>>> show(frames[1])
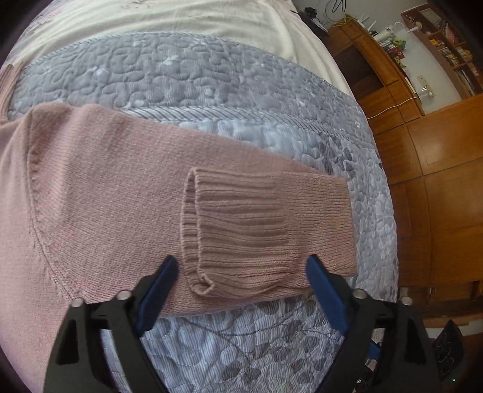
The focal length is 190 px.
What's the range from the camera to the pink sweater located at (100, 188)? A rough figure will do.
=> 4 inches.
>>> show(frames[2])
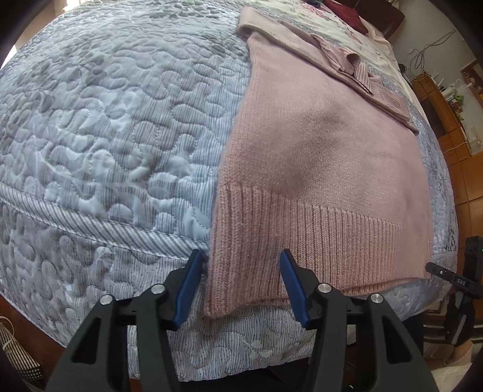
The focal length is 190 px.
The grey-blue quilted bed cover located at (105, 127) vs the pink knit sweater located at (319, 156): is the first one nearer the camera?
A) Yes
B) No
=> A
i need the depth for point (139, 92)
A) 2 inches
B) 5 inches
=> B
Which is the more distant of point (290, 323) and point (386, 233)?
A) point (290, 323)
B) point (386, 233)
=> B
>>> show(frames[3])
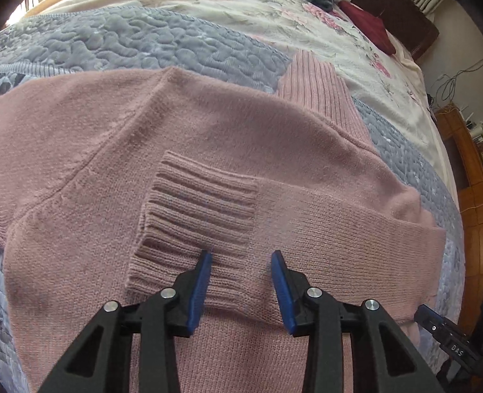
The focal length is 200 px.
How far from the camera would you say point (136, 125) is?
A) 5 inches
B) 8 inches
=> A
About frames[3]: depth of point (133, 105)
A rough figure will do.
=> 5 inches.
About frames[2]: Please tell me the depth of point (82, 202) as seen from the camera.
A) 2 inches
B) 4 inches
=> B
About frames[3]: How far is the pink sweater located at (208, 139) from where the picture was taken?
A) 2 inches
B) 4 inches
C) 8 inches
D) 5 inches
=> D
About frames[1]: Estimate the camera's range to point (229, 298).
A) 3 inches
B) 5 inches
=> B
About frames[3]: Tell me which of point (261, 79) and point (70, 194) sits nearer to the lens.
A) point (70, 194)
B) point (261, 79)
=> A
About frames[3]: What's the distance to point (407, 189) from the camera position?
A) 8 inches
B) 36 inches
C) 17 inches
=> A
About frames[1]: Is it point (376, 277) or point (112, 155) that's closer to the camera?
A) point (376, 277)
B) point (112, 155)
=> B
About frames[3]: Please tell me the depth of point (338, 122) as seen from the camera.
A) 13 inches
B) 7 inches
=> B
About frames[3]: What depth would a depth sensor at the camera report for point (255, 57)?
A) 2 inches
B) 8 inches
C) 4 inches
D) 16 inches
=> B
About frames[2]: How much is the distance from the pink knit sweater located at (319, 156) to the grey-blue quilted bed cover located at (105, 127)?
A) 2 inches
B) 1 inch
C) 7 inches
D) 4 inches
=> C
